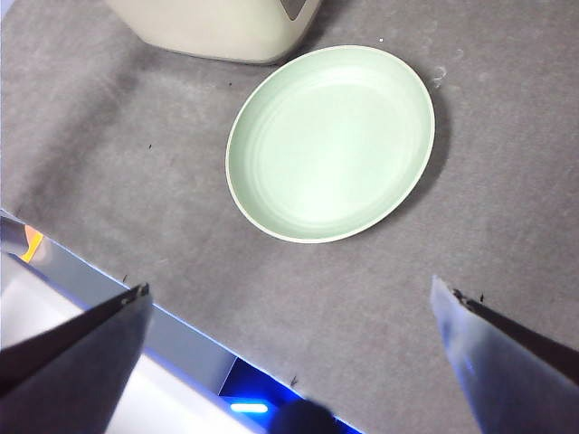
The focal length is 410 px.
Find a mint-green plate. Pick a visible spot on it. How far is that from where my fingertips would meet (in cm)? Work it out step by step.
Where the fingertips would meet: at (296, 294), depth ≈ 13.4 cm
Mint-green plate: at (332, 136), depth ≈ 38.8 cm
Ahead = object depth − fingertip depth = 38.8 − 13.4 = 25.4 cm
Right of the fingertips ≈ 3.4 cm
Down from the fingertips ≈ -10.2 cm
Straight-line distance = √(ahead² + right² + down²) = √(25.4² + 3.4² + (-10.2)²) = 27.6 cm
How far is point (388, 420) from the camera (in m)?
0.302
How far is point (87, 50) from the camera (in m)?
0.591
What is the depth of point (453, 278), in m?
0.316
